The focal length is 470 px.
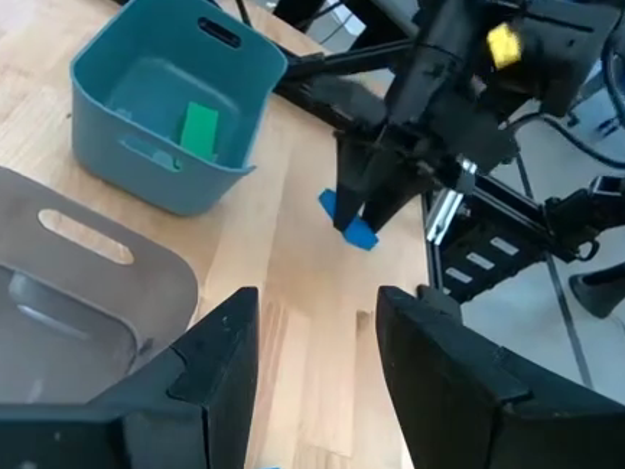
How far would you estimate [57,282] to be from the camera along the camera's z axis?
0.951 ft

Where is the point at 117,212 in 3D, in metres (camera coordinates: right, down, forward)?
(-0.151, -0.017, 0.349)

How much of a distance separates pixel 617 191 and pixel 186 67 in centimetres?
56.7

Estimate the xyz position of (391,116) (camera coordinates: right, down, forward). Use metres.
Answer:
(0.057, -0.087, 0.348)

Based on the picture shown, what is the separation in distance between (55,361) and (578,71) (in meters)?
0.383

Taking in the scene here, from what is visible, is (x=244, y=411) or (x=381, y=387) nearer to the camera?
(x=244, y=411)

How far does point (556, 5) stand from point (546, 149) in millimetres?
3278

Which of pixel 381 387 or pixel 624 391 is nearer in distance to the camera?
pixel 381 387

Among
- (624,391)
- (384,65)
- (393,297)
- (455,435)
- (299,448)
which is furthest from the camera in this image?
(624,391)

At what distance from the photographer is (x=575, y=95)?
33.0cm

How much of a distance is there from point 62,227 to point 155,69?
8.44 inches

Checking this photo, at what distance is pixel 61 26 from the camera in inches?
16.76

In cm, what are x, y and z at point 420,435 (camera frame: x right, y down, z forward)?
(1.9, 3.5, 8.3)

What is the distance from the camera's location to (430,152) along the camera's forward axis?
36.7 centimetres

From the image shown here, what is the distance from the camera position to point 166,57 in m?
0.463

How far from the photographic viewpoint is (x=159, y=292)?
276 millimetres

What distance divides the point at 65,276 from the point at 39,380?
6.4 centimetres

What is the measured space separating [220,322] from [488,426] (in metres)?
0.046

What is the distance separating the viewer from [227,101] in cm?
48.7

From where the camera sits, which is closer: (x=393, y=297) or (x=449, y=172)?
(x=393, y=297)

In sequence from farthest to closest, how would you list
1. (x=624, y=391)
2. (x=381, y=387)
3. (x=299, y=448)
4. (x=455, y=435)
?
(x=624, y=391)
(x=381, y=387)
(x=299, y=448)
(x=455, y=435)

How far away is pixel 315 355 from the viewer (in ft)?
1.242

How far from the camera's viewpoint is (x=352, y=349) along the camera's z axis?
40.3 cm
